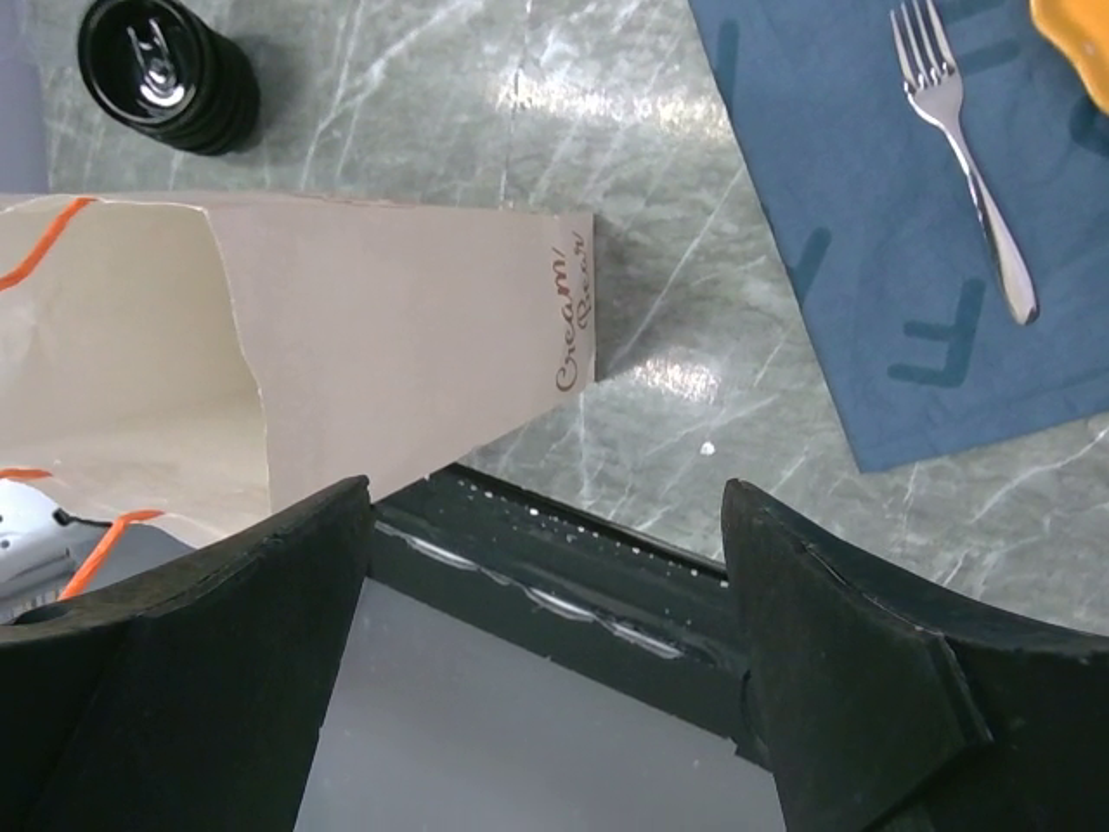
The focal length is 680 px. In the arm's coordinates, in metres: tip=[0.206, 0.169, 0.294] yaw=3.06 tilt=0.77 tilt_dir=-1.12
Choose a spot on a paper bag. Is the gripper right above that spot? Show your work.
Paper bag: at (217, 354)
Where the gripper would land: (781, 343)
Gap right in the picture: about -0.290 m
Gap up in the picture: about -0.005 m
Picture right, in the arm's axes = (cos(yaw), sin(yaw)) = (cos(3.06), sin(3.06)) = (-0.997, 0.082)
Picture up, in the arm's axes = (-sin(yaw), cos(yaw)) = (-0.082, -0.997)
Move = gap right * picture right + gap up * picture up = -0.290 * (-0.997, 0.082) + (-0.005) * (-0.082, -0.997) = (0.290, -0.019) m
New position = tip + move = (0.206, 0.169) + (0.290, -0.019) = (0.496, 0.150) m
Distance to move = sqrt(0.290^2 + (-0.019)^2) = 0.291 m
Lined up (within 0.02 m)? 0.291 >= 0.02, so no
